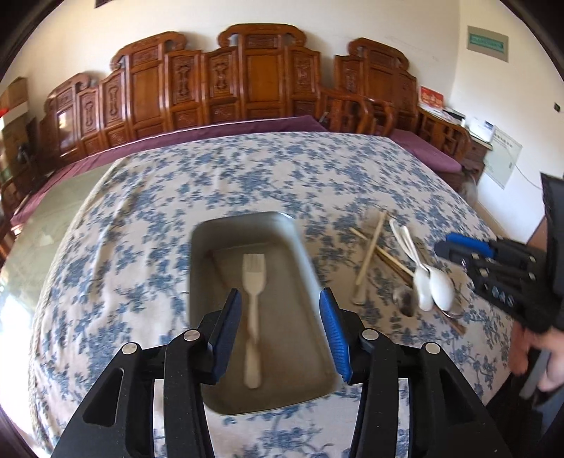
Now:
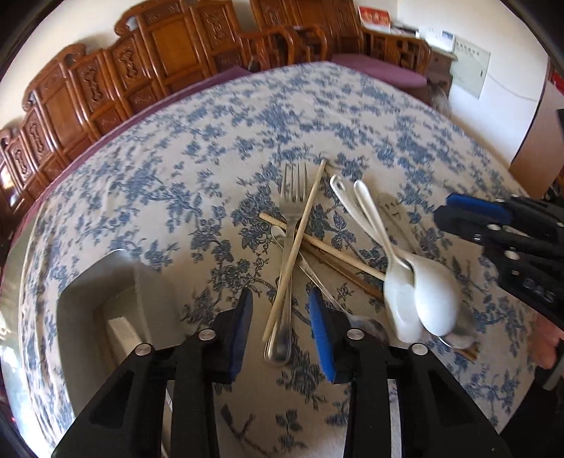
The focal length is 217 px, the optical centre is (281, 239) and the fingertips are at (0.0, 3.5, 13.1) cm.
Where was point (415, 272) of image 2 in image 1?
[430, 273]
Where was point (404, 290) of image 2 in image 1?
[424, 279]
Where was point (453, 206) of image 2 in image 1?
[453, 242]
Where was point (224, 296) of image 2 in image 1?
[328, 263]
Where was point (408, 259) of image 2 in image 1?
[427, 267]
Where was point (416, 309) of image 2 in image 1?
[430, 290]
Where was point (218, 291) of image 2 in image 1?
[324, 260]
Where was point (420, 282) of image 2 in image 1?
[433, 278]
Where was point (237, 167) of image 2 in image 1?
[333, 198]
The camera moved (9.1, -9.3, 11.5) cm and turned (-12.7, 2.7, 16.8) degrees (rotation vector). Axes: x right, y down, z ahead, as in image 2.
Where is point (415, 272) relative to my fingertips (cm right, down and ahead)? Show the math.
Same point in image 1: (430, 273)
Lens distortion: too large to triangulate
Depth by eye ≈ 13.5 cm
Right of the camera ≈ 9.7 cm
Down from the camera ≈ 2.4 cm
Offset = (right, down, depth) - fingertips = (9.7, 2.4, 13.5) - (0.0, 3.5, 13.1) = (9.7, -1.1, 0.4) cm
Between the fingers? no
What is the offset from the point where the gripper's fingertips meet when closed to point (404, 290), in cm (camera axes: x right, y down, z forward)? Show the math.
Same point in image 1: (424, 279)
Lens distortion: too large to triangulate
Depth by eye ≈ 13.4 cm
Right of the camera ≈ 8.7 cm
Down from the camera ≈ 3.6 cm
Offset = (right, down, depth) - fingertips = (8.7, 3.6, 13.4) - (0.0, 3.5, 13.1) = (8.7, 0.1, 0.3) cm
Between the fingers? no
